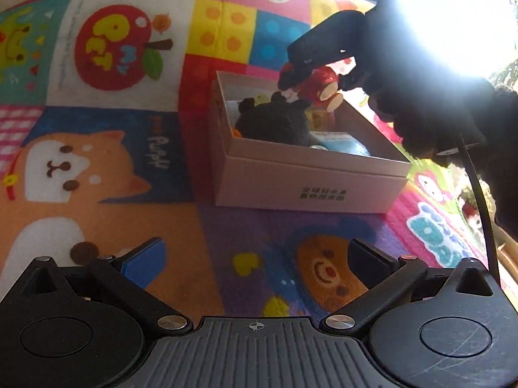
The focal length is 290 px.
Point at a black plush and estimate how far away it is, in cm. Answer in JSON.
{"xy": [276, 121], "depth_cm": 26.5}
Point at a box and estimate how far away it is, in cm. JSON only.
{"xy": [253, 174], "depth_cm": 23.5}
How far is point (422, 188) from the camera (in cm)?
49.0
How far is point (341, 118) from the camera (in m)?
0.405
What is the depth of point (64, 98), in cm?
32.5
